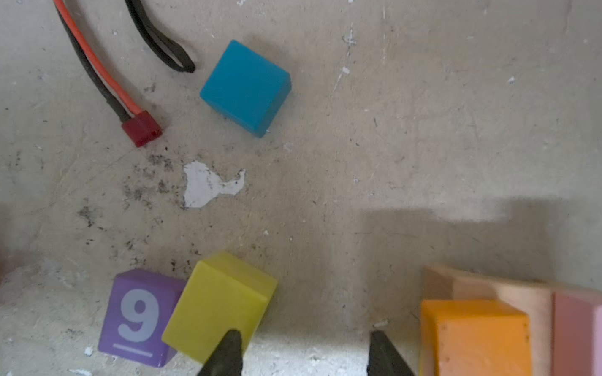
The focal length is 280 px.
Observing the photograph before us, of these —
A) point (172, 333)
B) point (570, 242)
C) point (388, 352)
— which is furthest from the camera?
point (570, 242)

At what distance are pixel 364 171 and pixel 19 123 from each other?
17.3 cm

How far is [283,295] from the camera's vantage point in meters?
0.13

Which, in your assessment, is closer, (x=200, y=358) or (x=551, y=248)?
(x=200, y=358)

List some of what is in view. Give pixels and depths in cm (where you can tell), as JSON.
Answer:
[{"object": "cable", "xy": [140, 133]}, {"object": "teal cube", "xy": [245, 87], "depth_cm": 12.4}, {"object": "tan block", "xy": [515, 302], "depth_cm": 9.9}, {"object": "purple cube", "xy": [139, 317], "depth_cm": 11.8}]

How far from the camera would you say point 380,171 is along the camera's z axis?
134 mm

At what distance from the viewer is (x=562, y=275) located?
12.6 centimetres

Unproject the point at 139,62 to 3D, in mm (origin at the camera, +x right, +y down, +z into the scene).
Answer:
(-81, -59, 144)

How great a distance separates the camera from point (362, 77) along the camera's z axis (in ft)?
0.45

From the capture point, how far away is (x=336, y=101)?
13.8cm

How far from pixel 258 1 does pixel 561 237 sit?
0.18m

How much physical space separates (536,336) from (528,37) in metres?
0.13

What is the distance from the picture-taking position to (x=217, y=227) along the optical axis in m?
0.14

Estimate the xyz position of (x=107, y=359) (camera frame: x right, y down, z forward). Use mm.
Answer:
(-90, 74, 133)

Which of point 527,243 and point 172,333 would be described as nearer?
point 172,333

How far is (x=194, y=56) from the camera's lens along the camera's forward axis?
143 mm

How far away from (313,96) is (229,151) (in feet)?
0.16

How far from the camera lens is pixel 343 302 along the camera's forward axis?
0.13 meters
